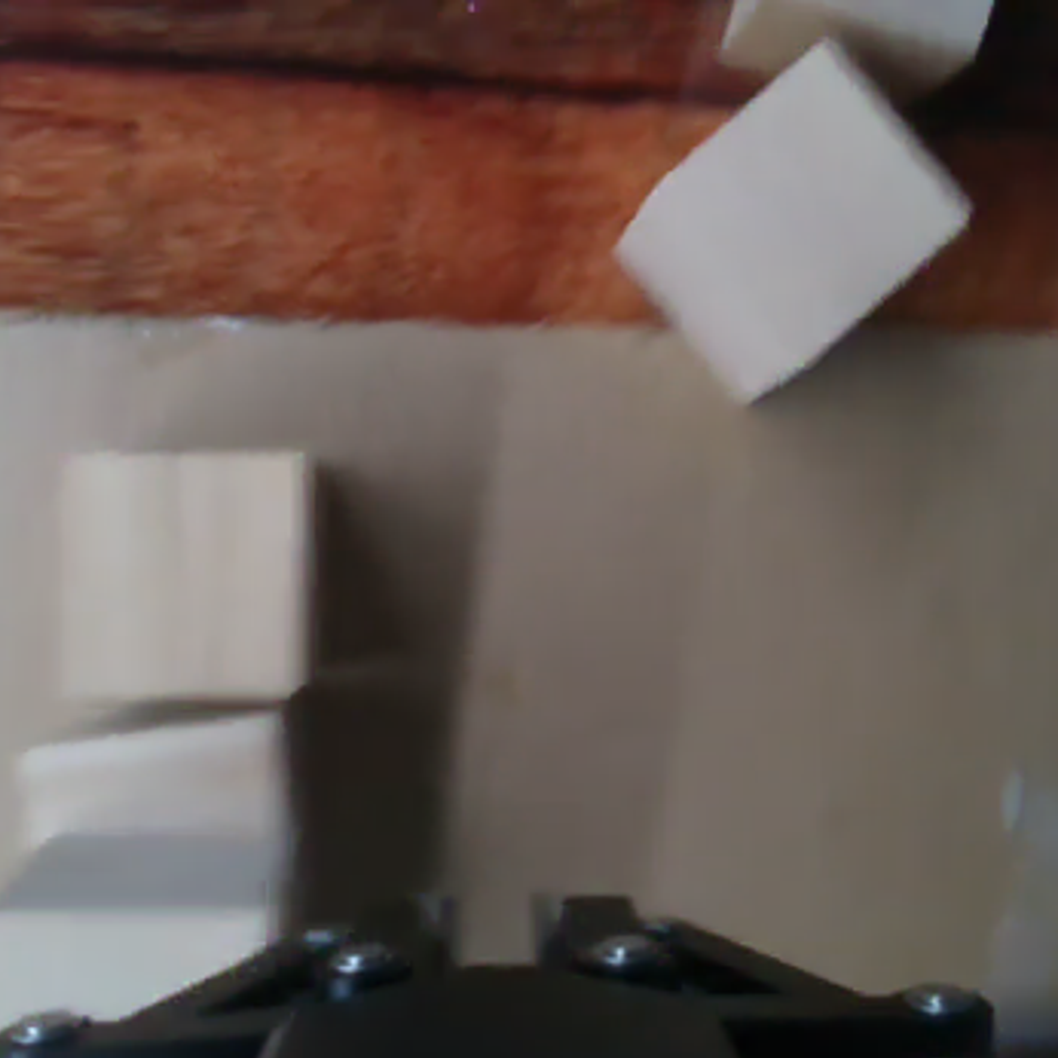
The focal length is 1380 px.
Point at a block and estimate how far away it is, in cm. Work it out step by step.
Pixel: (799, 215)
Edges: (674, 327), (901, 126)
Size in pixels = sqrt((901 - 674)^2 + (327 - 126)^2) = 303 px
True size: about 8.5 cm
Depth = focal length * true size / size in pixels = 1380 * 8.5 / 303 = 38.7 cm
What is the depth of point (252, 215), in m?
0.41
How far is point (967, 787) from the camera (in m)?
0.43
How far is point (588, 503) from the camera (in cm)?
41.6
